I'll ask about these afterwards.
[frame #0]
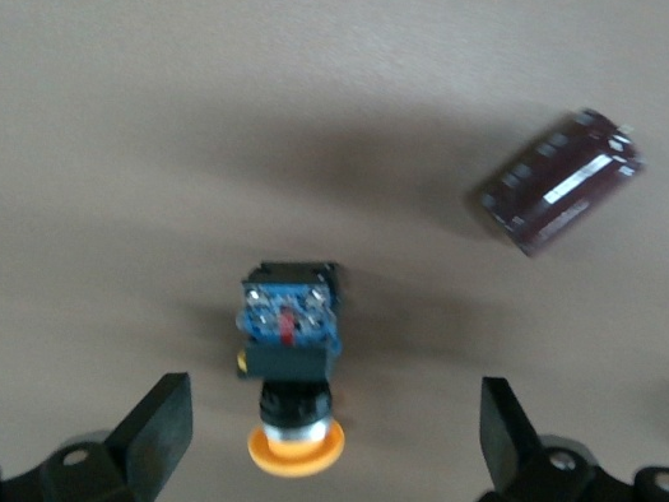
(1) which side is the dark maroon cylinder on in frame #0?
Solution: right
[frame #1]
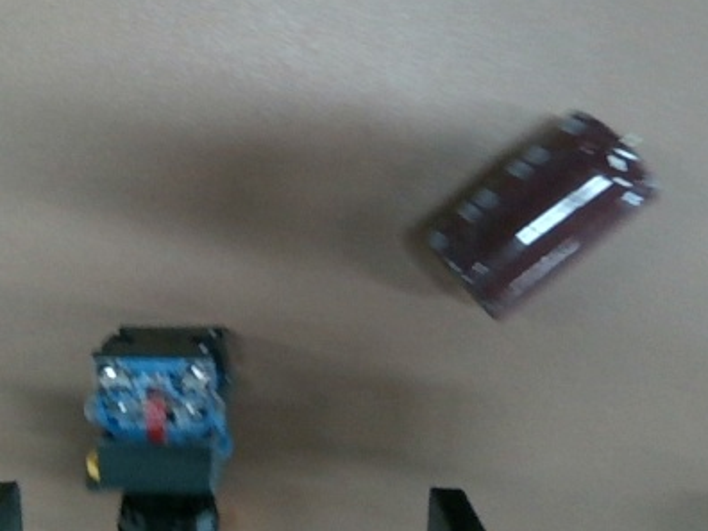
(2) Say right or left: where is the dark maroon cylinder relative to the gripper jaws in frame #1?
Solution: right
